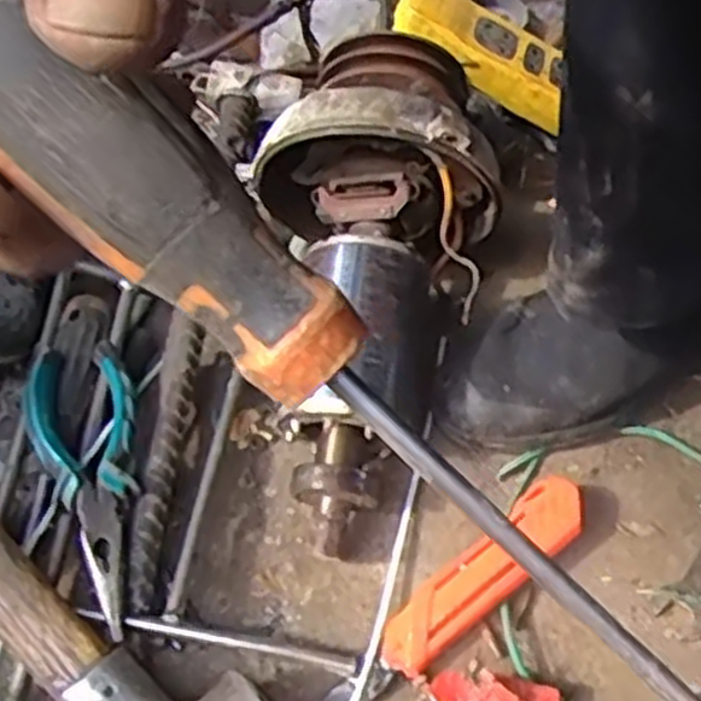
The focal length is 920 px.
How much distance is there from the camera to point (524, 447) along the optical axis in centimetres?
53.2

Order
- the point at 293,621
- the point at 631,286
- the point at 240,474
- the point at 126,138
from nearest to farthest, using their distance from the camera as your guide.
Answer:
1. the point at 126,138
2. the point at 631,286
3. the point at 293,621
4. the point at 240,474

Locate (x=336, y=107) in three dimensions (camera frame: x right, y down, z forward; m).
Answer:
(-0.008, -0.131, 0.498)

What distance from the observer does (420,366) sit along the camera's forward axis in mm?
522

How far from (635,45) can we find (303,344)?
22.1 cm

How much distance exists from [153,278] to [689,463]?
0.44 metres

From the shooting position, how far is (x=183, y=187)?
0.558 ft

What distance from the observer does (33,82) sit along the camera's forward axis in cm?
16.1

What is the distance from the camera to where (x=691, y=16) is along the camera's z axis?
0.33m

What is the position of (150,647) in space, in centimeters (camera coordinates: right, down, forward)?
(-9.6, 14.3, 45.5)

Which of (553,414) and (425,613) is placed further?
(553,414)

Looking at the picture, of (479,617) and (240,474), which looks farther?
(240,474)

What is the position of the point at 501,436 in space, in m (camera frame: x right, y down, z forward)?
(0.086, 0.049, 0.525)

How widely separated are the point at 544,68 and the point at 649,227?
0.999 feet

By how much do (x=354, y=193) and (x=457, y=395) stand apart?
132 mm

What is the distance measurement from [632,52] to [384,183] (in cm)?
21.9

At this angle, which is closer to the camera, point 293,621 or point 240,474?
point 293,621

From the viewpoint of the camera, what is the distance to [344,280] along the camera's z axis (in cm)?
50.4

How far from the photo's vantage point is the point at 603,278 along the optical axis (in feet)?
1.39

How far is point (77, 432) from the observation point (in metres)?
0.52

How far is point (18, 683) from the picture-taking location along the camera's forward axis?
436 mm

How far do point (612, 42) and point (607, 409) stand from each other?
0.814ft

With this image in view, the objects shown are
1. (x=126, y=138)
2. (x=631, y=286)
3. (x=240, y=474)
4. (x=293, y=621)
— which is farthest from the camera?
(x=240, y=474)
